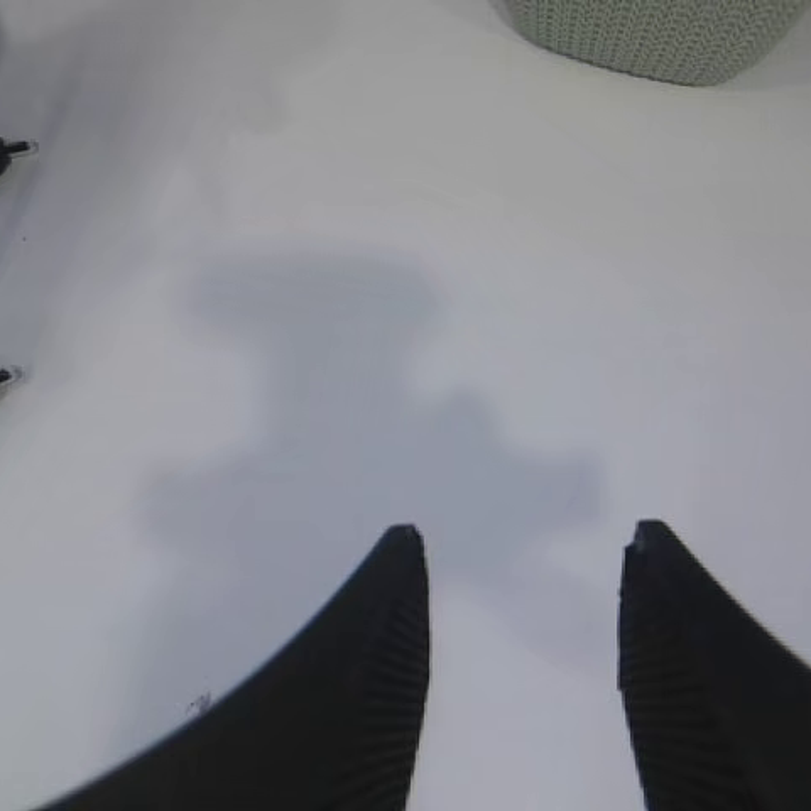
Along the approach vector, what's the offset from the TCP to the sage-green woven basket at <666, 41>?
~11.1 in
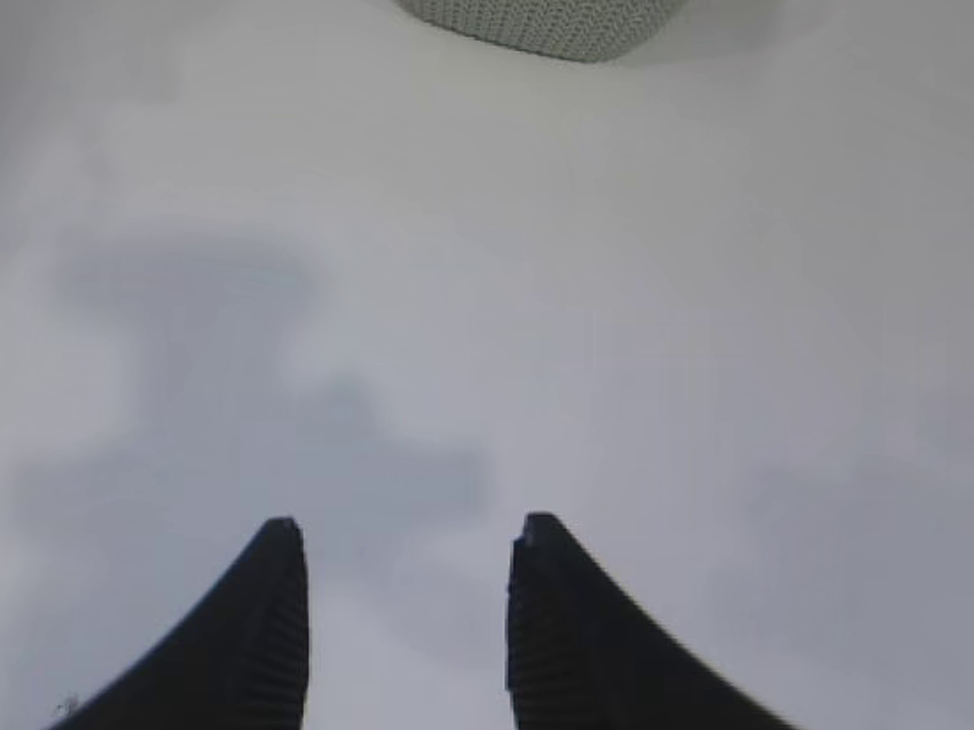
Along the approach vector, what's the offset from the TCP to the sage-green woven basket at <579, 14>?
~10.9 in
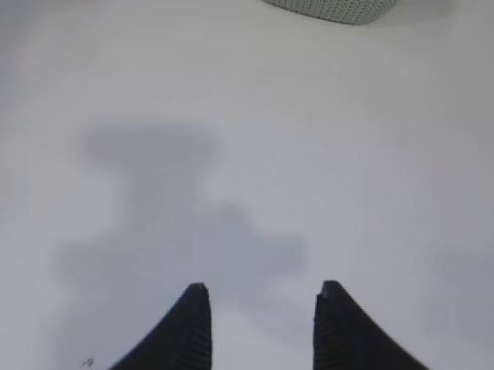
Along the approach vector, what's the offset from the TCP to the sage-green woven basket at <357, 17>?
~11.7 in
